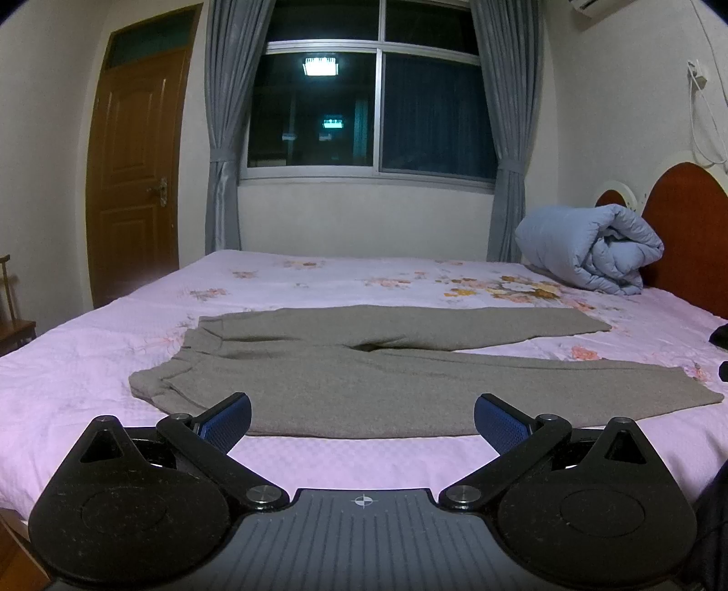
- Compare the spot at (103, 409) with the spot at (329, 159): which one is closer to the camera?
Options: the spot at (103, 409) | the spot at (329, 159)
- the spot at (103, 409)
- Could you estimate how far the spot at (467, 85) is from the camera?
Options: 1.03 m | 1.80 m
- 1.80 m
- How far is the spot at (166, 264) from where the picture was taken?
Options: 1.91 m | 1.00 m
- 1.91 m
